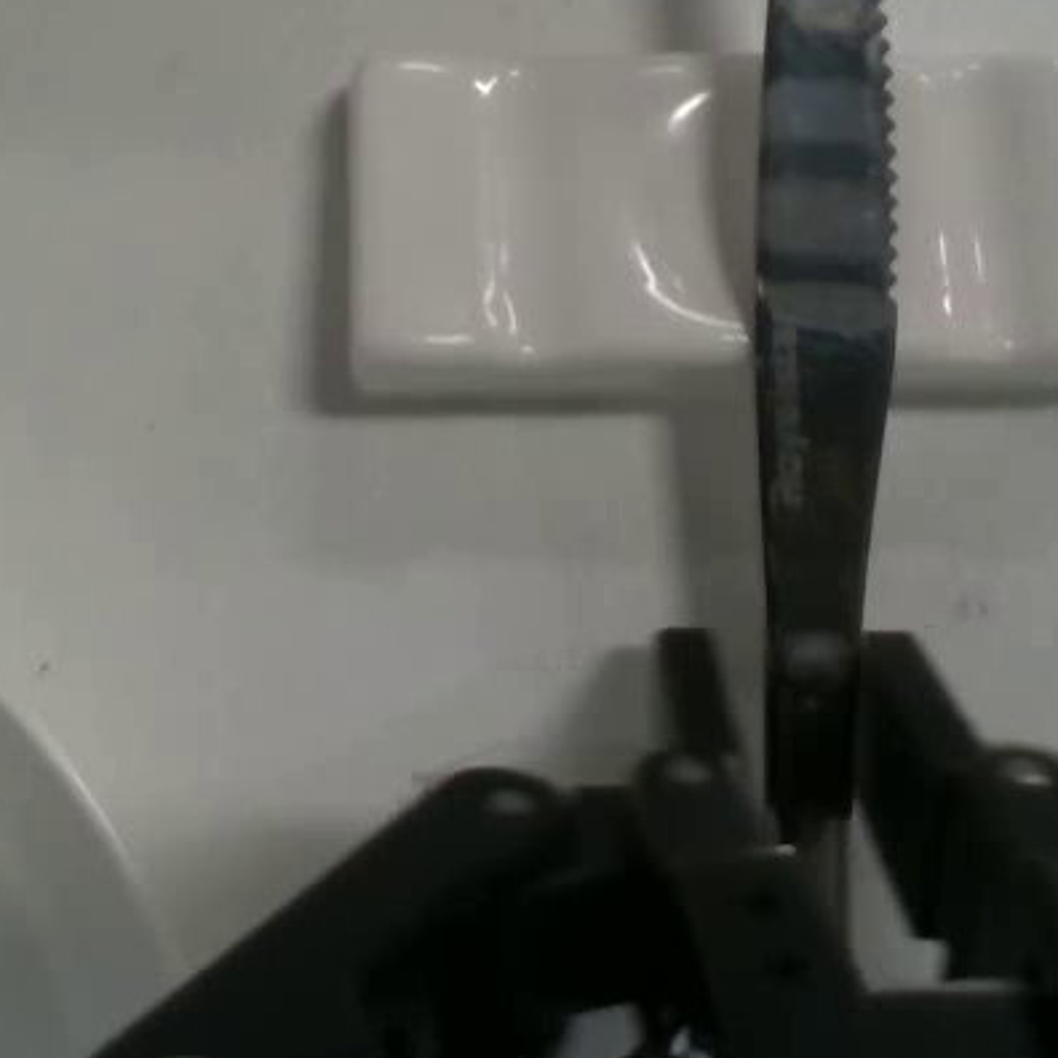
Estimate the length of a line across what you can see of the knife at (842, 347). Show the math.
True span ≈ 1.6 cm
Edge pixels: (754, 347), (893, 347)
Span in pixels = 893 - 754 = 139 px
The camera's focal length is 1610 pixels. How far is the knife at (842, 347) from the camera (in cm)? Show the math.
Distance from the camera = focal length · true span / span in pixels = 1610 · 1.6 / 139 = 18.5 cm
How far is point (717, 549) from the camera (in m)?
0.207
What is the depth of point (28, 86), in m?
0.203
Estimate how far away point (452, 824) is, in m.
0.132
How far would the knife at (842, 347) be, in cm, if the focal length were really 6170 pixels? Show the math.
Distance from the camera = focal length · true span / span in pixels = 6170 · 1.6 / 139 = 71.0 cm
